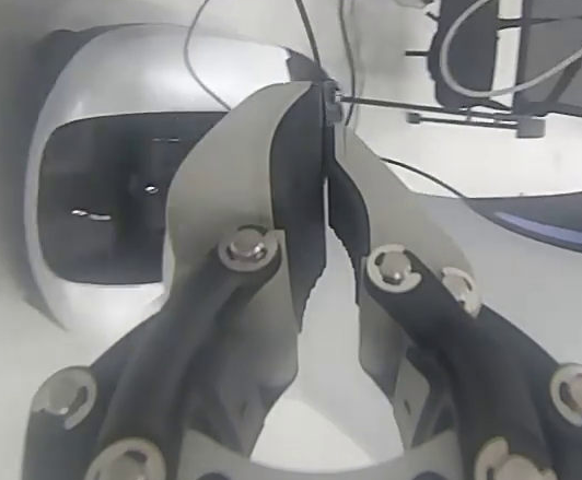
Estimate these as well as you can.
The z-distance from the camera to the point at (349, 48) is 1.627 meters.
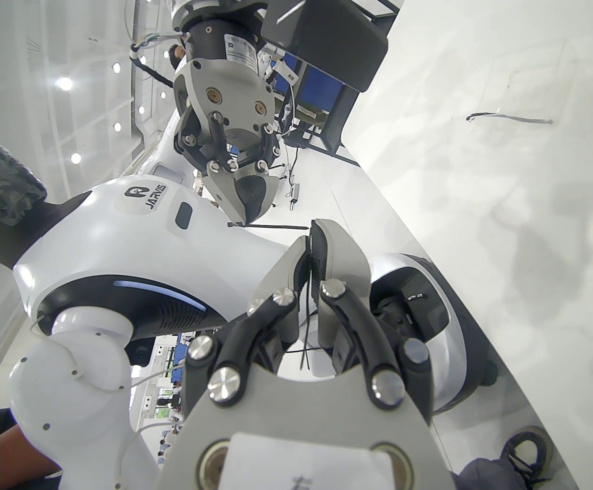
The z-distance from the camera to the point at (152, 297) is 0.316 meters.
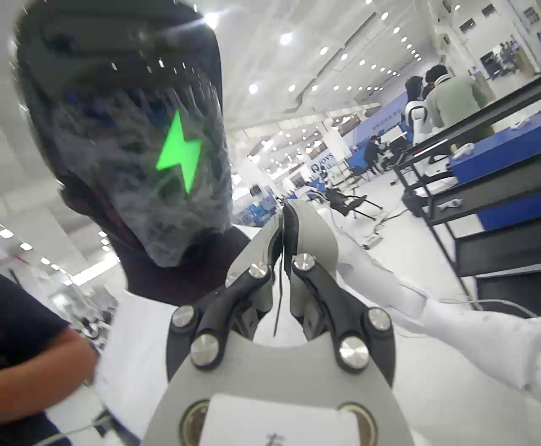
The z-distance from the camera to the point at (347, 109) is 5.768 meters.
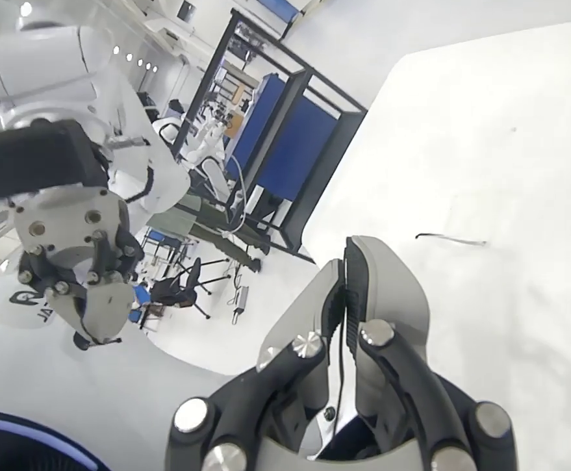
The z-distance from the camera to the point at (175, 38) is 5.917 meters.
